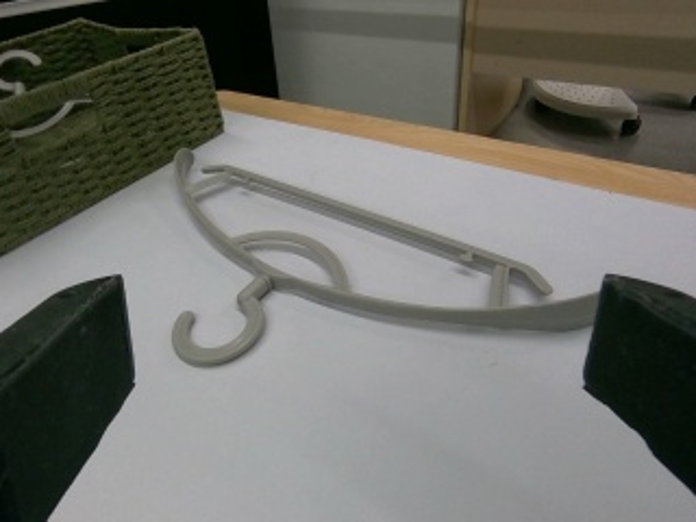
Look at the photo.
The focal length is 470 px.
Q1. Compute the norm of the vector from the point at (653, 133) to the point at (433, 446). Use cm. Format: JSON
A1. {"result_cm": 186.9}

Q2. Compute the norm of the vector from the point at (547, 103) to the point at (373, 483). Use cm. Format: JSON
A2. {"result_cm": 185.2}

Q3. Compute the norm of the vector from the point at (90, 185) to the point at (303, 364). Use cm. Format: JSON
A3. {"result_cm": 31.2}

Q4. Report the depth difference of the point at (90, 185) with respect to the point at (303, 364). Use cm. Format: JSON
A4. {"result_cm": 16.0}

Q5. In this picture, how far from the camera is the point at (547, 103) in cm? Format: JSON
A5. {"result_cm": 179.3}

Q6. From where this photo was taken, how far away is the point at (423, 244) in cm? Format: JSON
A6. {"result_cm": 37.6}

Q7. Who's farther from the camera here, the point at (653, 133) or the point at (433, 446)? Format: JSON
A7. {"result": "point at (653, 133)"}

